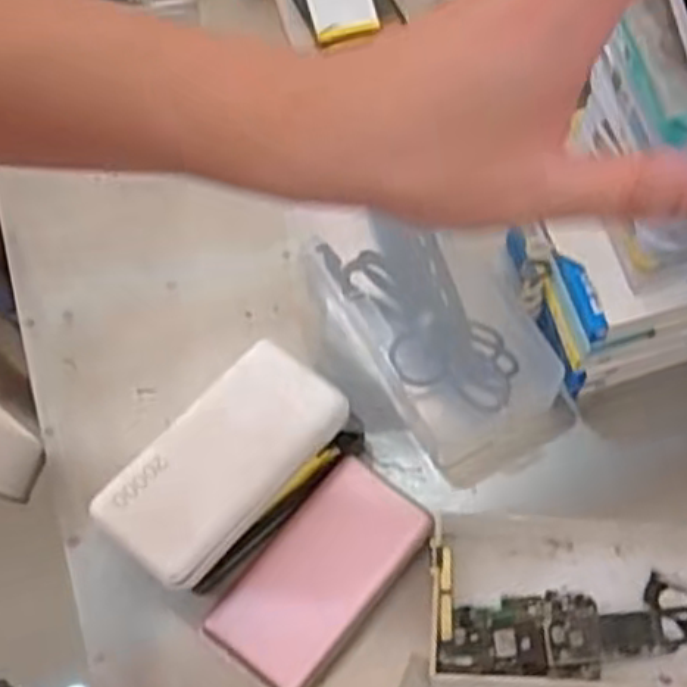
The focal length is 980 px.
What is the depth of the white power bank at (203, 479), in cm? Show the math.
Endpoints: (313, 369), (130, 554)
Actual size: about 13.9 cm
Apparent size = sqrt((313 - 130)^2 + (554 - 369)^2) = 260 px
Distance from the camera = focal length * actual size / apparent size = 980 * 13.9 / 260 = 52.4 cm
